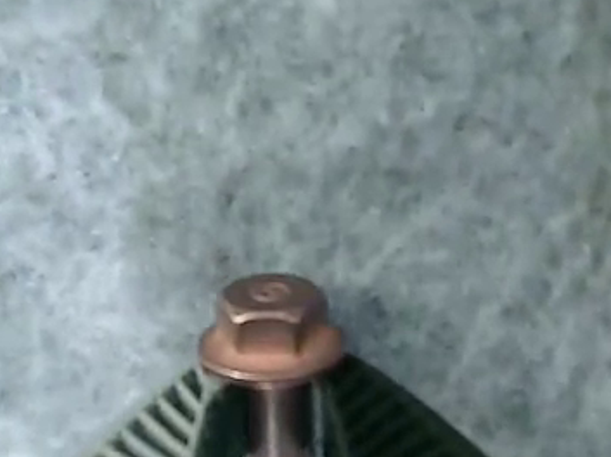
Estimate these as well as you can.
Looking at this photo, what's the depth of the copper flange bolt at (274,328)?
11.0 centimetres

The copper flange bolt at (274,328) and the surface at (506,274): distance?
4.2 centimetres

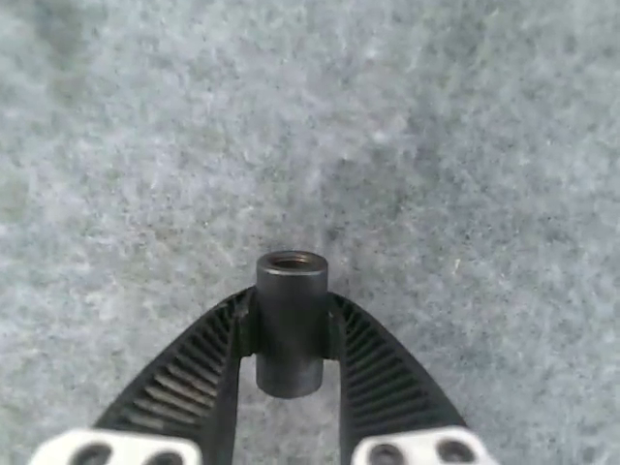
Looking at this photo, what's the depth of the surface at (123,256)?
12.6 centimetres

The upright black sleeve at (292,325) and the surface at (544,158): distance?
9.0 centimetres

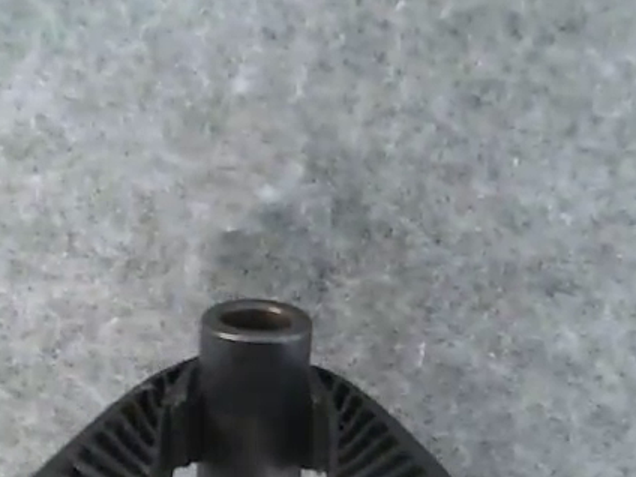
Looking at this photo, what's the depth of the black sleeve at (249,423)?
11.0 centimetres

The black sleeve at (249,423) and the surface at (480,306): distance?
6.1 centimetres

